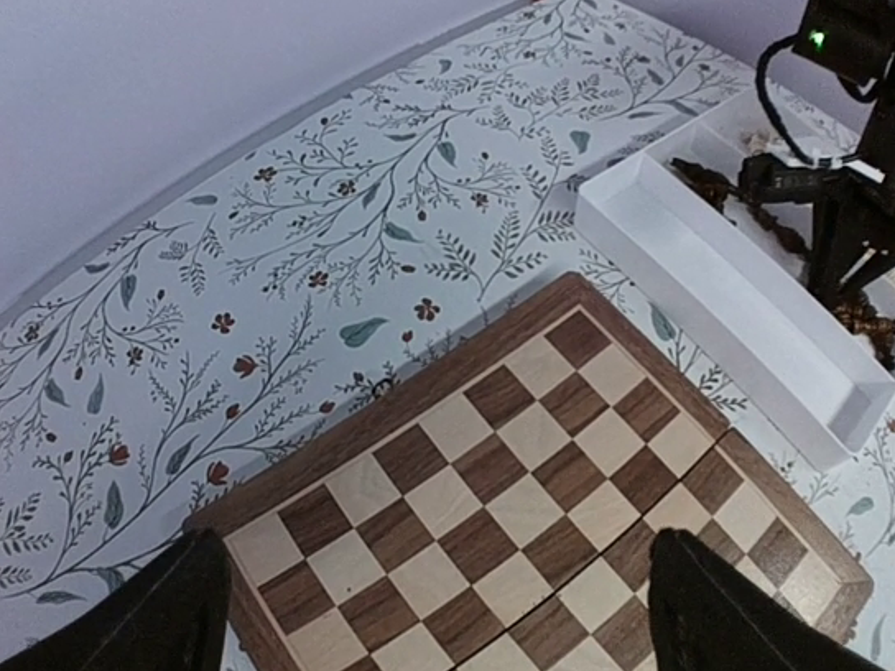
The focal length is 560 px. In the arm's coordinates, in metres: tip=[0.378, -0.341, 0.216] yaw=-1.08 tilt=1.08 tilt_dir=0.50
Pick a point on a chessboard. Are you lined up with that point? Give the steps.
Chessboard: at (458, 536)
Going straight down, the gripper lands at: (442, 610)
Gap right in the image ~ 0.008 m
Gap up in the image ~ 0.039 m
Image right, in the arm's axes = (cos(yaw), sin(yaw)) = (cos(-1.08), sin(-1.08)) = (0.471, -0.882)
Image up, in the arm's axes = (-sin(yaw), cos(yaw)) = (0.882, 0.471)
Move = gap right * image right + gap up * image up = 0.008 * (0.471, -0.882) + 0.039 * (0.882, 0.471) = (0.038, 0.011) m
Goal = tip + move = (0.378, -0.341) + (0.038, 0.011) = (0.416, -0.330) m
Distance to move = sqrt(0.038**2 + 0.011**2) = 0.040 m
Lined up (within 0.02 m)? 0.040 >= 0.02, so no
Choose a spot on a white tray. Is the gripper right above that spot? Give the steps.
White tray: at (709, 272)
Going straight down, the gripper lands at: (442, 610)
Gap right in the image ~ 0.199 m
Gap up in the image ~ 0.220 m
Image right, in the arm's axes = (cos(yaw), sin(yaw)) = (cos(-1.08), sin(-1.08)) = (0.471, -0.882)
Image up, in the arm's axes = (-sin(yaw), cos(yaw)) = (0.882, 0.471)
Move = gap right * image right + gap up * image up = 0.199 * (0.471, -0.882) + 0.220 * (0.882, 0.471) = (0.288, -0.072) m
Goal = tip + move = (0.378, -0.341) + (0.288, -0.072) = (0.666, -0.413) m
Distance to move = sqrt(0.288**2 + (-0.072)**2) = 0.297 m
Lined up (within 0.02 m)? 0.297 >= 0.02, so no
